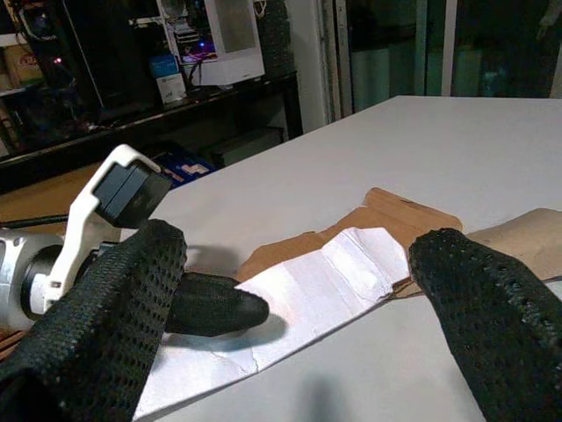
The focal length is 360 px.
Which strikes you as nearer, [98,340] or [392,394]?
[98,340]

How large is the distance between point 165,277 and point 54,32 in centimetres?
118.0

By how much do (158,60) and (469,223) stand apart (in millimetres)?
1159

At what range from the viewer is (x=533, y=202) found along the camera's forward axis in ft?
0.987

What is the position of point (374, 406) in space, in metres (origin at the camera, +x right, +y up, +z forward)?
(0.047, -0.096, 0.168)

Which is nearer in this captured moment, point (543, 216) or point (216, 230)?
point (543, 216)

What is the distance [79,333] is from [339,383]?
0.158 metres

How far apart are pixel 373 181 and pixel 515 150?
17.4 cm

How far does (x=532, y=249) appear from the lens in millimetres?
226

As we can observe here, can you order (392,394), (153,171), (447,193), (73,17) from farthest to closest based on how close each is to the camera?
(73,17)
(447,193)
(153,171)
(392,394)

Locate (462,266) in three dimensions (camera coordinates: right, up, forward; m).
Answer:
(0.041, -0.013, 0.077)

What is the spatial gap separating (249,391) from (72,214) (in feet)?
0.484

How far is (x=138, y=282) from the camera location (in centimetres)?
7.4

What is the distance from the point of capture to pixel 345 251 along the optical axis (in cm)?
26.8

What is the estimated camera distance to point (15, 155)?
3.053 ft

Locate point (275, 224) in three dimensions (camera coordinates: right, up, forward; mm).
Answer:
(-3, -18, 349)

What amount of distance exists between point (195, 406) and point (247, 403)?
2.8 centimetres

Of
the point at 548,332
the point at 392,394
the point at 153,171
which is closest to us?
the point at 548,332

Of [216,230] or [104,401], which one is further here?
[216,230]

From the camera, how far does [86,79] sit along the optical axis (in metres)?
1.008

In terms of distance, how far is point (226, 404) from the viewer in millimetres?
182

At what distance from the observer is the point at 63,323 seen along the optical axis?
6.0 cm

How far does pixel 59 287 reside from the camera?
0.204m
